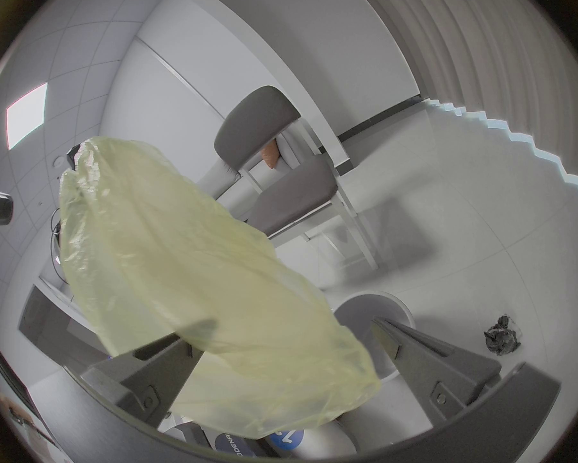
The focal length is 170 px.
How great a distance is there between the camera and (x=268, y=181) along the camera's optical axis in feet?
4.469

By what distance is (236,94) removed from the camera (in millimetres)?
1524

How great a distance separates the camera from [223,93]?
1.513m

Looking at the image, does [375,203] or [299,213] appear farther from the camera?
[375,203]

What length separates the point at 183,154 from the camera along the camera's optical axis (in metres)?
2.034

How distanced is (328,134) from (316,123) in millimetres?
118

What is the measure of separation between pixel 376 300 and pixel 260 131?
28.91 inches

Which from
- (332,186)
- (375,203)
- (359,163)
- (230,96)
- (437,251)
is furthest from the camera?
(230,96)

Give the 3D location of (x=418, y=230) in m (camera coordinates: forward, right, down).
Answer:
(0.601, 0.556, -0.008)

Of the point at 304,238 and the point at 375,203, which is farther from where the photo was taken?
the point at 304,238

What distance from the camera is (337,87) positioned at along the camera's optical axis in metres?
1.336

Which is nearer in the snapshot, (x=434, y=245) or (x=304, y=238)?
(x=434, y=245)

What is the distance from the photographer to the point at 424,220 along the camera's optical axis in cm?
60.4

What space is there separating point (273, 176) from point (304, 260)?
747 mm

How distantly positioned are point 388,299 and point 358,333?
9.15 inches

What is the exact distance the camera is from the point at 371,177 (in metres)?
1.036

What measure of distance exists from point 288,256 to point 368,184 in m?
0.717

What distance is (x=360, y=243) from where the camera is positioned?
545 mm

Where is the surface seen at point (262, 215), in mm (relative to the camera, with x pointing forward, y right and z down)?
(589, -93, -56)

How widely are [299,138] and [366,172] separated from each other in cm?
54.9

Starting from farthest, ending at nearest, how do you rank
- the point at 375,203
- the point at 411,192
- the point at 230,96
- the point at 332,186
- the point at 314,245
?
the point at 230,96
the point at 314,245
the point at 375,203
the point at 411,192
the point at 332,186

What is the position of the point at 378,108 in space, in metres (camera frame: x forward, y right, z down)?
(1.399, 0.948, -1.326)

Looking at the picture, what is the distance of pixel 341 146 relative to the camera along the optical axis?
1.157 metres
